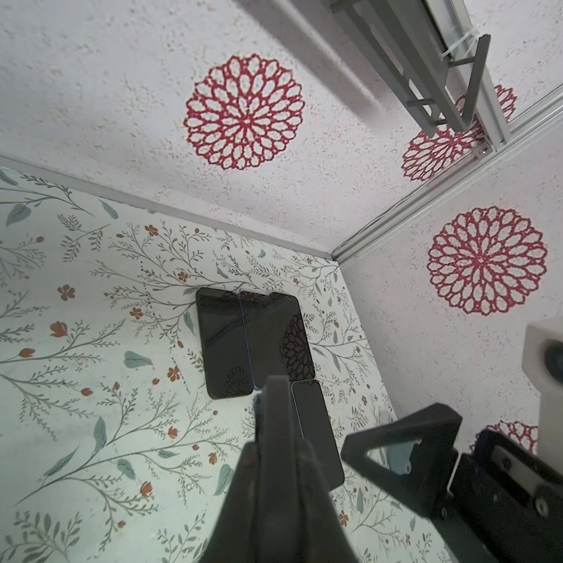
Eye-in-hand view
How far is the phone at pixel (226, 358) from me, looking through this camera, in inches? around 16.5 in
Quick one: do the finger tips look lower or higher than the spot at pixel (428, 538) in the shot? higher
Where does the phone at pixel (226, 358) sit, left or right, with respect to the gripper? left
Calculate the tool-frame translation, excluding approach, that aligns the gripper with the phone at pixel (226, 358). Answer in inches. left 3.0 in, then down 7.5 in
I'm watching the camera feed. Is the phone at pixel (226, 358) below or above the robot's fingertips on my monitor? above
